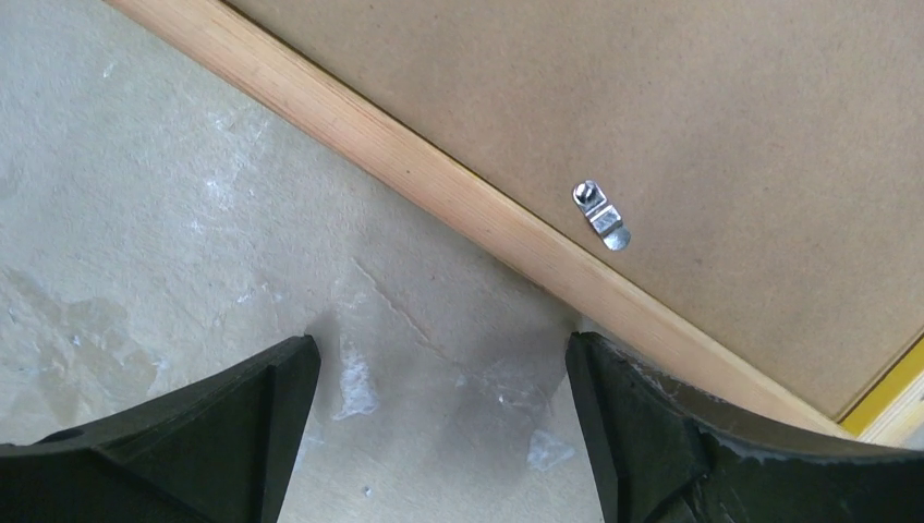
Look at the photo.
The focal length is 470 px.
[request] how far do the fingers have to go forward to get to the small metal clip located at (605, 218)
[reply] 0.7 inches
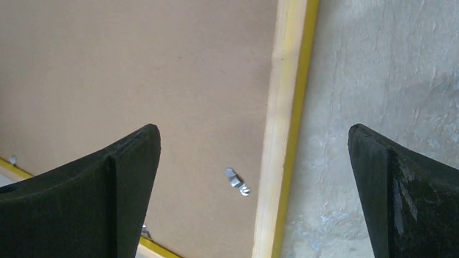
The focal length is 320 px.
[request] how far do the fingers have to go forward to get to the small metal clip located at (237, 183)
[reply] 0.7 inches
